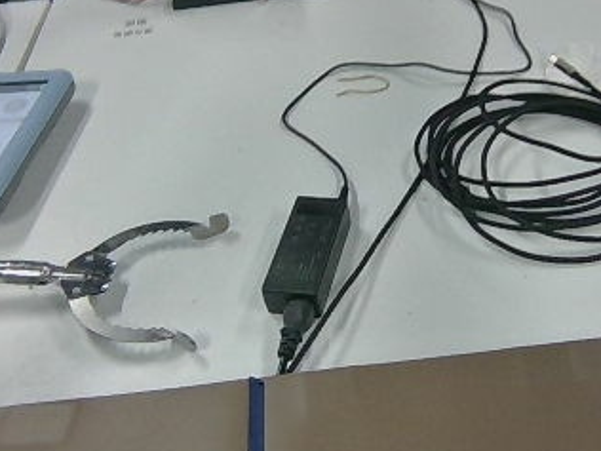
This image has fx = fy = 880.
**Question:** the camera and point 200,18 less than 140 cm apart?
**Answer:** yes

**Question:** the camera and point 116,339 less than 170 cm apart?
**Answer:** yes

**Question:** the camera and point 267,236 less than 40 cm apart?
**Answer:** no

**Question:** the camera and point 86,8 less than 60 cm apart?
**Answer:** no

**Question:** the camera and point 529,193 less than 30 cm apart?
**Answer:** no

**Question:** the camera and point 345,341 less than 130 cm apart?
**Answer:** yes

